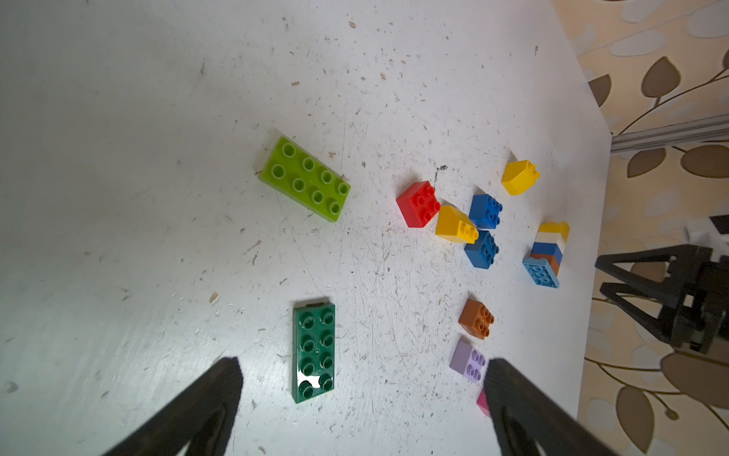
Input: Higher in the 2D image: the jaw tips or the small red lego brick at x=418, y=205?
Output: the small red lego brick at x=418, y=205
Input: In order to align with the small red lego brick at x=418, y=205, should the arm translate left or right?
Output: right
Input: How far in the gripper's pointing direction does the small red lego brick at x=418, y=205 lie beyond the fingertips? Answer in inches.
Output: 6.1
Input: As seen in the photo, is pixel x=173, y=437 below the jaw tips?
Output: yes
